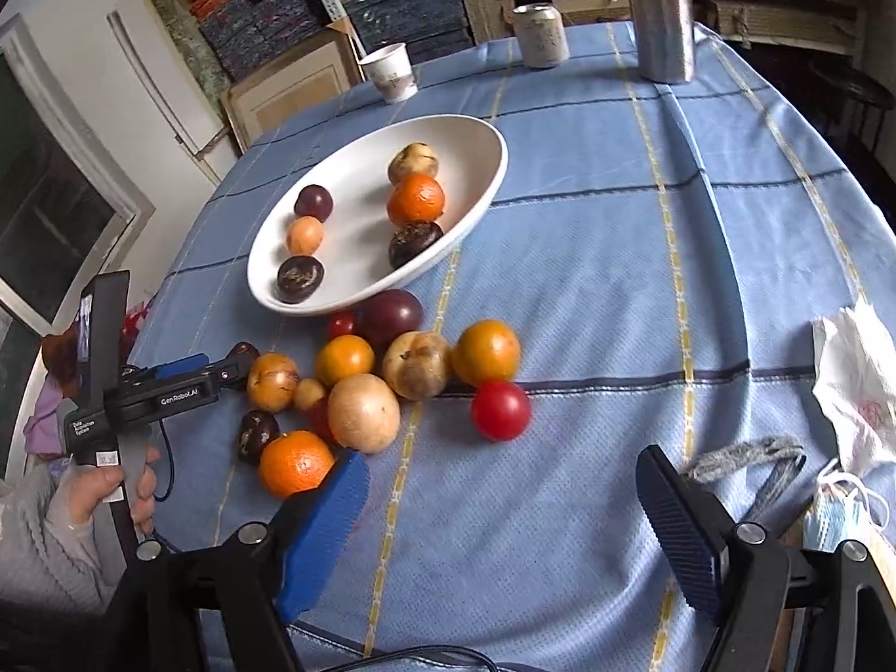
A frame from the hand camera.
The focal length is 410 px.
- What does the red tomato at 499,410 measure across?
A: 2 cm B: 5 cm C: 3 cm
- C
- How far is the red tomato at 499,410 from me, looking through this camera?
A: 9 cm B: 20 cm C: 90 cm D: 42 cm
- B
